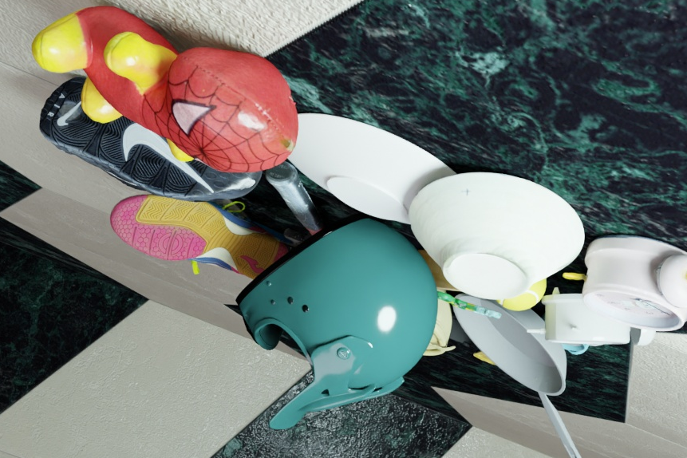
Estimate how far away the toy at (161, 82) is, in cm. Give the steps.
Endpoints: (32, 43), (298, 134)
Actual size ≈ 23.9 cm
Size in pixels = √((298 - 32)² + (134 - 43)²) = 281 px
Focal length ≈ 730 px
Depth = focal length × actual size / size in pixels = 730 × 23.9 / 281 = 62.1 cm
